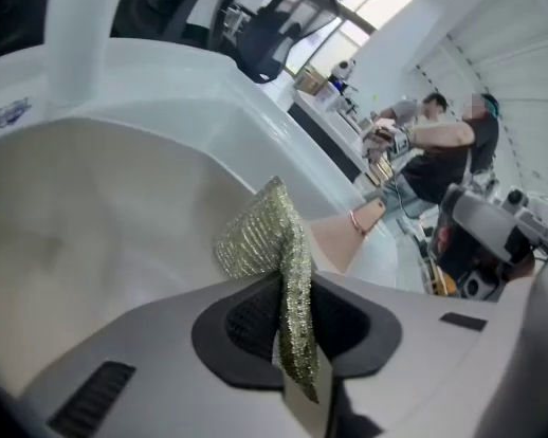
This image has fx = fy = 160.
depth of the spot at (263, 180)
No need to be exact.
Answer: 0.23 metres
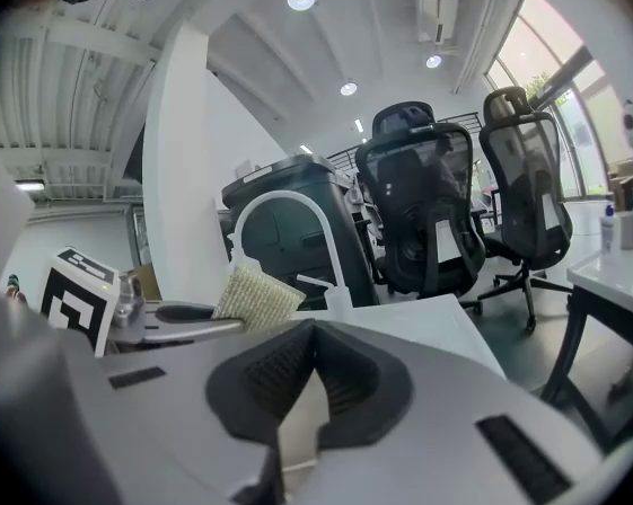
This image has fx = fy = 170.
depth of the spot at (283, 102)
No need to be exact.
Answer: 4.09 metres
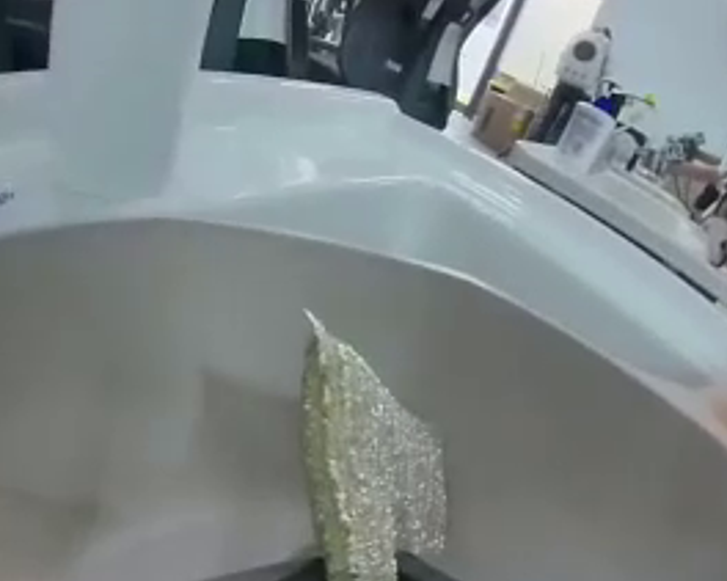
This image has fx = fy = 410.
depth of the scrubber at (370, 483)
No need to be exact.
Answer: 0.09 metres
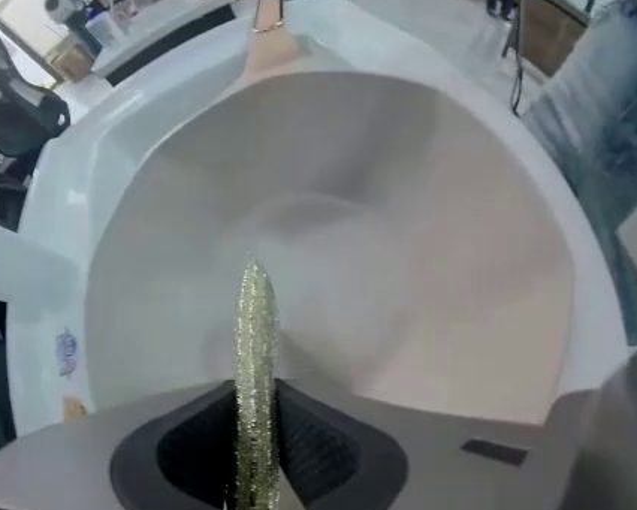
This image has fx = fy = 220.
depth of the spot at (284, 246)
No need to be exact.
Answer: 0.21 metres
